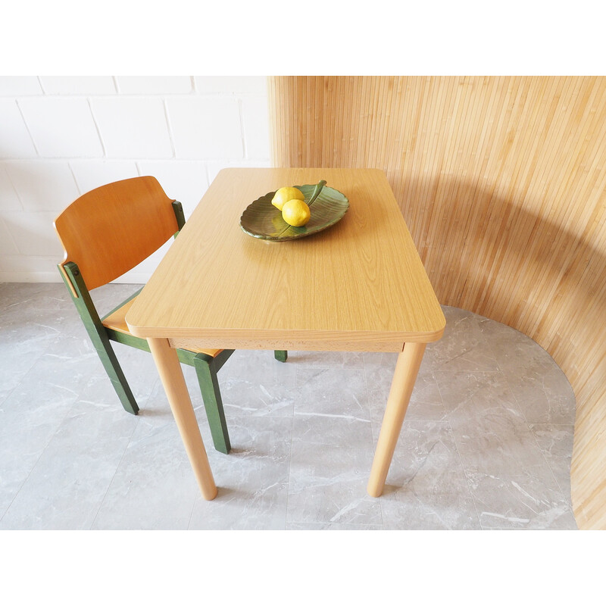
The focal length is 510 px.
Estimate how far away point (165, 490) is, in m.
1.550
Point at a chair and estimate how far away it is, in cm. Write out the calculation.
Pixel: (115, 251)
Edges: (92, 190), (222, 451)
Size in the image = sqrt((222 - 92)^2 + (451 - 190)^2) = 292 px
True size: about 84.4 cm
Distance from the camera = focal length * true size / size in the image = 510 * 84.4 / 292 = 147.4 cm
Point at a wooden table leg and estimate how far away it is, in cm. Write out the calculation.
Pixel: (182, 413)
Edges: (158, 338), (211, 499)
Size in the image = sqrt((211 - 158)^2 + (499 - 338)^2) = 169 px
True size: about 43.5 cm
Distance from the camera = focal length * true size / size in the image = 510 * 43.5 / 169 = 131.3 cm
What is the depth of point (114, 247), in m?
1.466
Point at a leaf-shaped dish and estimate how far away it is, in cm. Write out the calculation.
Pixel: (279, 229)
Edges: (240, 226), (348, 204)
Size in the image = sqrt((348 - 240)^2 + (226 - 204)^2) = 110 px
True size: about 31.2 cm
Distance from the camera = focal length * true size / size in the image = 510 * 31.2 / 110 = 144.7 cm
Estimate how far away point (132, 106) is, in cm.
193.6
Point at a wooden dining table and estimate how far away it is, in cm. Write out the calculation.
Pixel: (292, 293)
Edges: (128, 311), (428, 282)
Size in the image = sqrt((428 - 128)^2 + (311 - 282)^2) = 301 px
True size: about 73.1 cm
Distance from the camera = focal length * true size / size in the image = 510 * 73.1 / 301 = 123.9 cm
